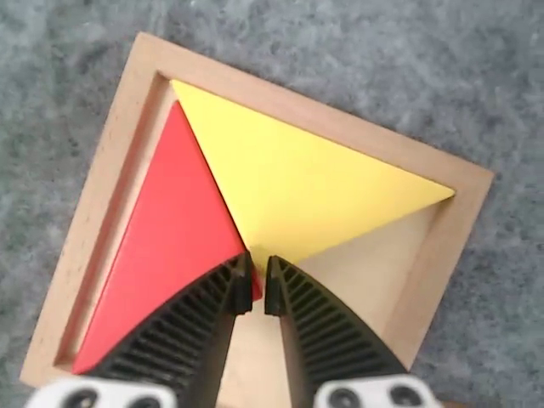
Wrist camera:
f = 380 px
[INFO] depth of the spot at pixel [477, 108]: 13 cm
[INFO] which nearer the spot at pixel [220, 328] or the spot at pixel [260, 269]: the spot at pixel [220, 328]
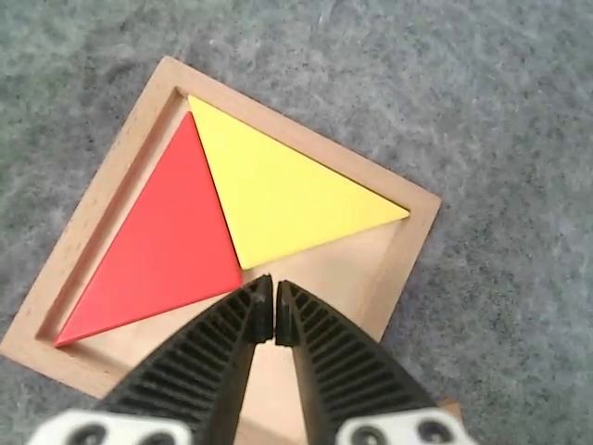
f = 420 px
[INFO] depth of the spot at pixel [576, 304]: 18 cm
